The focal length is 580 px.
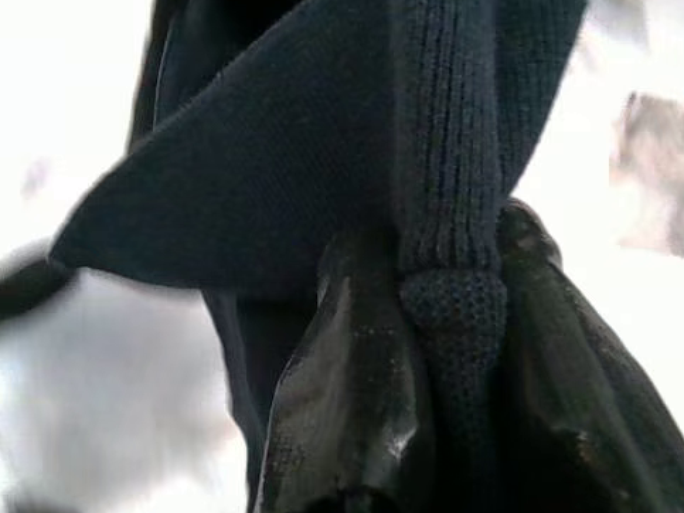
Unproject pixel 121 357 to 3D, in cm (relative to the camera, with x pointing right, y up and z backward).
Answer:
(-25.5, -11.7, -66.1)

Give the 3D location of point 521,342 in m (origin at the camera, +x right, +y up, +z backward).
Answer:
(0.019, -0.009, -0.061)

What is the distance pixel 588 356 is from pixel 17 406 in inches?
27.33

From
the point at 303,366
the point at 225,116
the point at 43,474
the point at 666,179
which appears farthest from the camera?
the point at 666,179

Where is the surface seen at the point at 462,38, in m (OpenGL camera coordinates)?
(0.014, 0.025, -0.064)

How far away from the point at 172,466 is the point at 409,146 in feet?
2.21

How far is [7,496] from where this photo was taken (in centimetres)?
60.6

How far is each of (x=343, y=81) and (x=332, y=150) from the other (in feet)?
0.04

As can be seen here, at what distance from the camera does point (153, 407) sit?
66.5 cm

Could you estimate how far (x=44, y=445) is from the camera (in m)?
0.62

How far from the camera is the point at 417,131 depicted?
0.216 ft

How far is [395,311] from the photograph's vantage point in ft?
0.21

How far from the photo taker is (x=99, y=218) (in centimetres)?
12.6

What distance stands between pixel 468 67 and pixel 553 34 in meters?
0.02

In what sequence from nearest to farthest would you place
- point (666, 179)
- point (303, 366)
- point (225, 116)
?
point (303, 366)
point (225, 116)
point (666, 179)

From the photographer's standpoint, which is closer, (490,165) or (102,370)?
(490,165)

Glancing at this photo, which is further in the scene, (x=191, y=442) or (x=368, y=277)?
(x=191, y=442)

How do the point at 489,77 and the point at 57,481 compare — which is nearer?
the point at 489,77

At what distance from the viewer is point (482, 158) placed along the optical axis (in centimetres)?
6.6

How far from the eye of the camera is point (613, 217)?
902 mm

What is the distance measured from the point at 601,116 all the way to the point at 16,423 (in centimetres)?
93.1

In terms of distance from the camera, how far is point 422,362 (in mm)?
61

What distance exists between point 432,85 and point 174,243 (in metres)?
0.08
